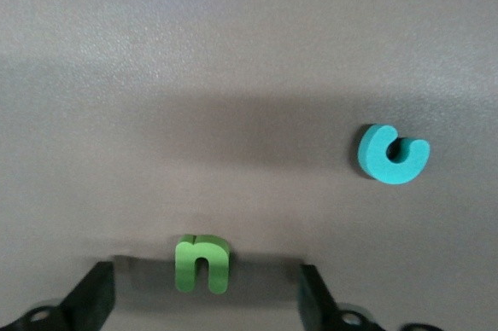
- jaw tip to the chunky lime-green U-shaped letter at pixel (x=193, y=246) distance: 0.032 meters.
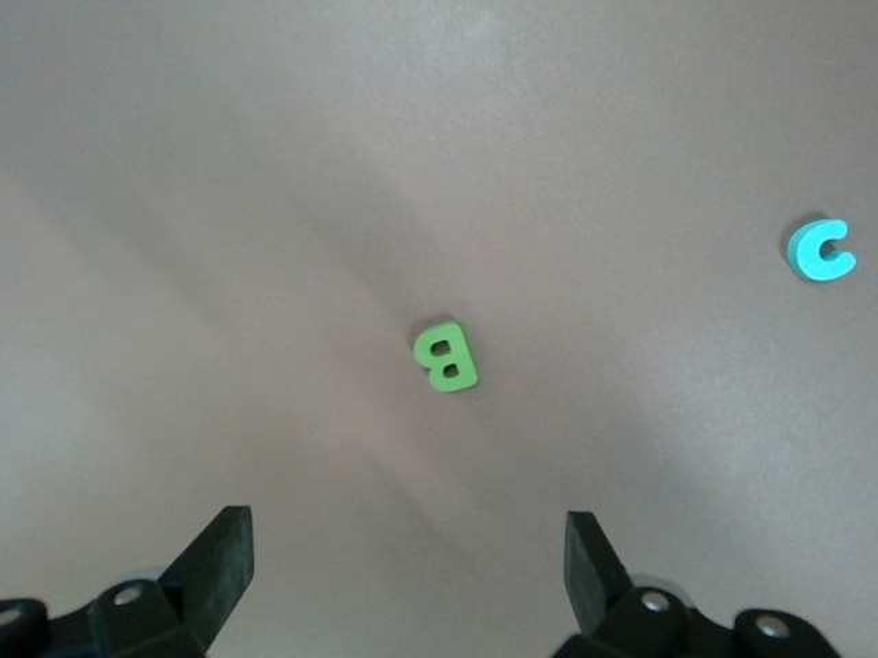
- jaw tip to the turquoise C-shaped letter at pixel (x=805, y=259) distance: 0.198 meters.
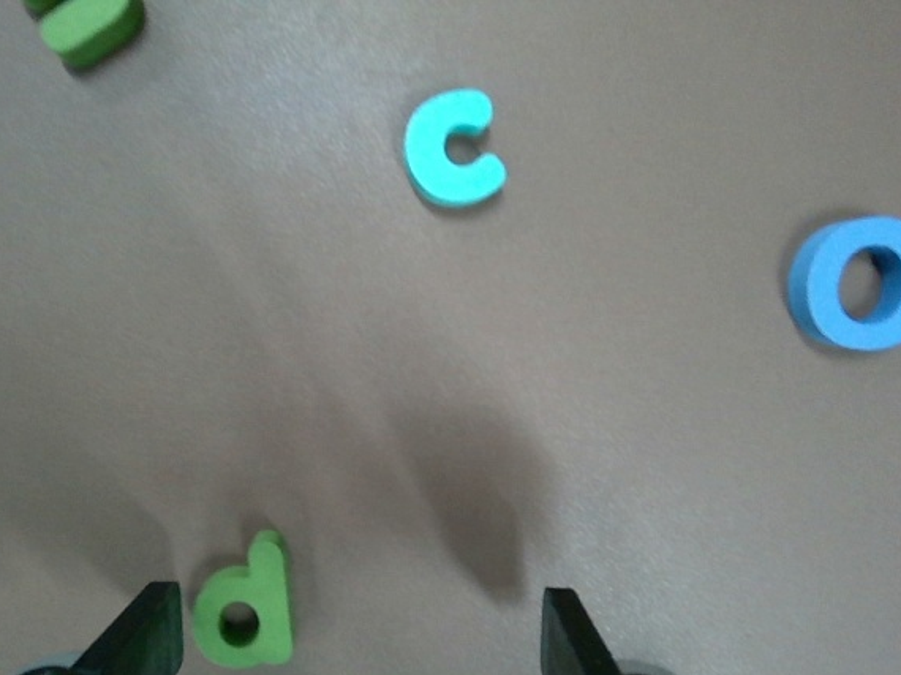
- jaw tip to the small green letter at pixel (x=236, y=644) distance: 0.033 meters.
